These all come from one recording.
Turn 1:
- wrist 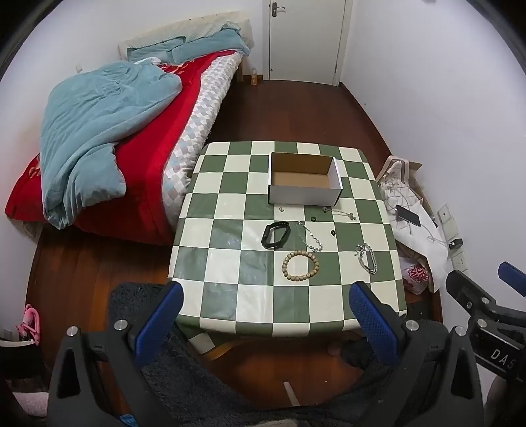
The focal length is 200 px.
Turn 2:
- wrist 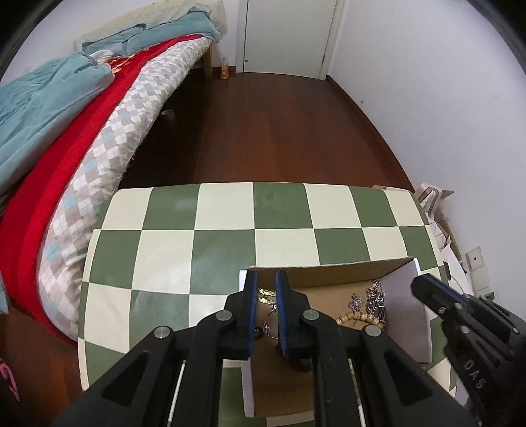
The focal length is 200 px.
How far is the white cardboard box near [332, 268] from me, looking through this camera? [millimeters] About 166 mm from the camera.
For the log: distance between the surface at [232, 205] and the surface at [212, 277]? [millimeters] I get 101 mm.
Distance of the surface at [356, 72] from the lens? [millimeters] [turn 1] Looks like 1516 mm.
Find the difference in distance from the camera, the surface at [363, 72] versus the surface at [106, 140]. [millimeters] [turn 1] 863 mm behind.
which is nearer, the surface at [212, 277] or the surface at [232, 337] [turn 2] The surface at [232, 337] is closest.
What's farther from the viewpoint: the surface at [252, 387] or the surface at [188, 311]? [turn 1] The more distant is the surface at [252, 387].
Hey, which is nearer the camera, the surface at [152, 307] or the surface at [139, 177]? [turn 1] I'd say the surface at [152, 307].
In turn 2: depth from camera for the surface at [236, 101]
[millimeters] 1258 mm or so.
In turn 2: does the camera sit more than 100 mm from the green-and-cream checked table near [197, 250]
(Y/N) Y
